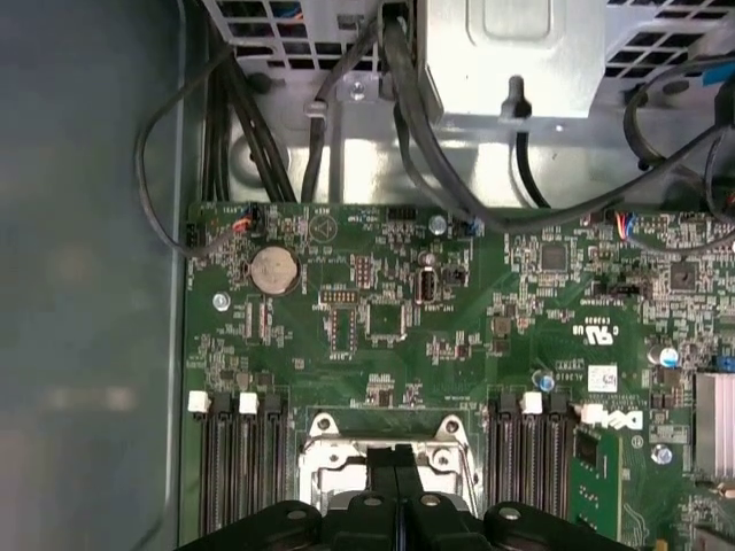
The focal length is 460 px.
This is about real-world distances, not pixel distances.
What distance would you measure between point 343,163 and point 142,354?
0.120 m

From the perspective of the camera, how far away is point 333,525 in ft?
0.328

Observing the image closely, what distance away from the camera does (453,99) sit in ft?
0.395

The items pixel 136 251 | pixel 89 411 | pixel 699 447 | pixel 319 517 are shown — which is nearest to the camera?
pixel 319 517

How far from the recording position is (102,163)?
0.141m

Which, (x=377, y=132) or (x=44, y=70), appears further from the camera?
(x=377, y=132)

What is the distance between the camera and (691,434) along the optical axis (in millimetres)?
199

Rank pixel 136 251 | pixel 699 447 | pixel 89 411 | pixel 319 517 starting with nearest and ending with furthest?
pixel 319 517 → pixel 89 411 → pixel 136 251 → pixel 699 447

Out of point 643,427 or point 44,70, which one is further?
point 643,427

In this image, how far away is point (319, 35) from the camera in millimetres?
180

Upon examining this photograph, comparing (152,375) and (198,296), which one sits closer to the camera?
(152,375)

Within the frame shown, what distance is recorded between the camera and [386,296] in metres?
0.201

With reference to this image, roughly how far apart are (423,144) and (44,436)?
0.132m

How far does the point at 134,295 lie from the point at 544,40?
0.504 feet

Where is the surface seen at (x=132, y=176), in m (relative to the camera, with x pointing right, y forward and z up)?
(-0.082, 0.159, 0.037)

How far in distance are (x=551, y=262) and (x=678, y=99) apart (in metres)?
0.107

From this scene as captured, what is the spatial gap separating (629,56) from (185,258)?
209 millimetres

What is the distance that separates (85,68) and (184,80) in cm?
6.8

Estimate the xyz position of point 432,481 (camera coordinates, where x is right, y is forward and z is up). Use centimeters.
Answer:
(2.8, 19.0, -8.4)

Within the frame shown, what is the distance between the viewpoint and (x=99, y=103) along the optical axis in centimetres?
13.8

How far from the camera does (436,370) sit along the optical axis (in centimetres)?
20.0

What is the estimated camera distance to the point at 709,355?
0.200m

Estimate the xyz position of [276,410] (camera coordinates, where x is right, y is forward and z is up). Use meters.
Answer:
(-0.035, 0.181, -0.052)
